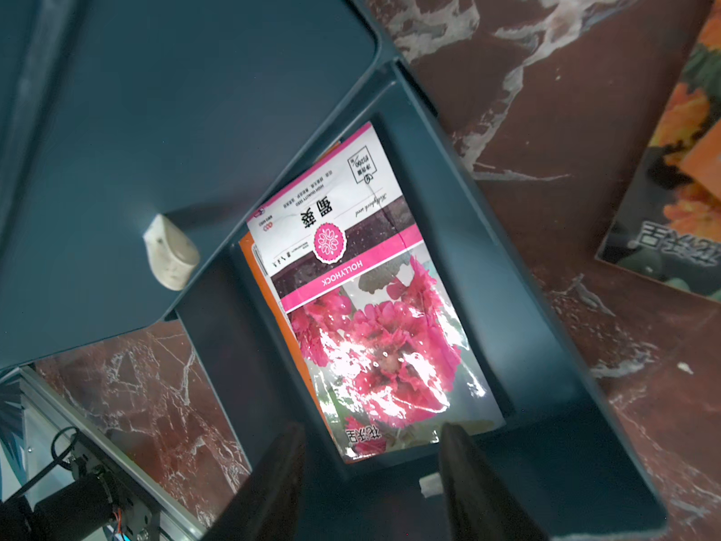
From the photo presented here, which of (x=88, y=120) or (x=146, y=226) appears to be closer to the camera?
(x=88, y=120)

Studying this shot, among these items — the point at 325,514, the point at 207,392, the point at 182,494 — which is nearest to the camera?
the point at 325,514

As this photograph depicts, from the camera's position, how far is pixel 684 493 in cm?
13.8

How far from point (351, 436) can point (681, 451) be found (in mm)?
174

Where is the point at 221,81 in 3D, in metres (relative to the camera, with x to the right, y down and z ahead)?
(-0.034, -0.044, 0.076)

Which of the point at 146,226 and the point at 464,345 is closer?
the point at 146,226

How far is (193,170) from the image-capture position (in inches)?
3.84

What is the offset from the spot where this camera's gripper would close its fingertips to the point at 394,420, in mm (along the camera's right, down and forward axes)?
(19, 40, 99)

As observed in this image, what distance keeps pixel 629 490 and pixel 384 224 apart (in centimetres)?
14.6

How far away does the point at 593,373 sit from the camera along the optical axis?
149 mm

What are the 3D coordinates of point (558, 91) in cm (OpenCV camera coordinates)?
(9.5, -8.0, 14.1)

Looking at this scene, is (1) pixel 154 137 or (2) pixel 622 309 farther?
(2) pixel 622 309

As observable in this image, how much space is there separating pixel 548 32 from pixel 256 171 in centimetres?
14.9

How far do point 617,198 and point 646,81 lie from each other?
0.152 ft

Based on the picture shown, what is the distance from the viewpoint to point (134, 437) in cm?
38.7

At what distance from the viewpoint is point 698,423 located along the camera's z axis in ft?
0.433

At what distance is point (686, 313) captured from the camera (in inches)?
5.11

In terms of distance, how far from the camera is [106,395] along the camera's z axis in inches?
16.19

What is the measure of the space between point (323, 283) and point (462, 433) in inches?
5.11

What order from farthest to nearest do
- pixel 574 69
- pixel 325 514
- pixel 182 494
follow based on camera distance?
pixel 182 494 → pixel 325 514 → pixel 574 69

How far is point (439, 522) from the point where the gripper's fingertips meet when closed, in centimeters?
9.0

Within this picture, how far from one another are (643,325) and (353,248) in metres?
0.150

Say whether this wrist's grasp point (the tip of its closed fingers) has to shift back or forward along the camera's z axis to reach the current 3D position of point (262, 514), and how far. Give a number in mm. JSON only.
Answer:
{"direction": "back", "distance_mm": 32}

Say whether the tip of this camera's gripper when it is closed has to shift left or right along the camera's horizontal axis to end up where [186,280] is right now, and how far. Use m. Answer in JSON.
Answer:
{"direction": "left", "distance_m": 0.065}

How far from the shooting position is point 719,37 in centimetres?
10.7

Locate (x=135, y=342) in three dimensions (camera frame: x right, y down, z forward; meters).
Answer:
(-0.257, 0.076, 0.358)

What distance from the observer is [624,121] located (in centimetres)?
13.1
